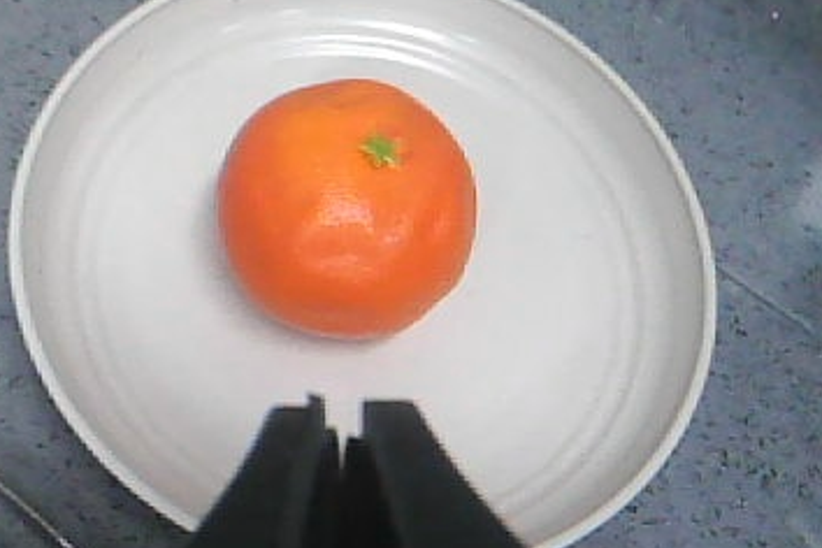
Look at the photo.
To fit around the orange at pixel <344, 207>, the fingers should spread 7 cm.
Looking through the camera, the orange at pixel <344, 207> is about 29 cm away.
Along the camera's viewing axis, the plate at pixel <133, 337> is 32 cm out.
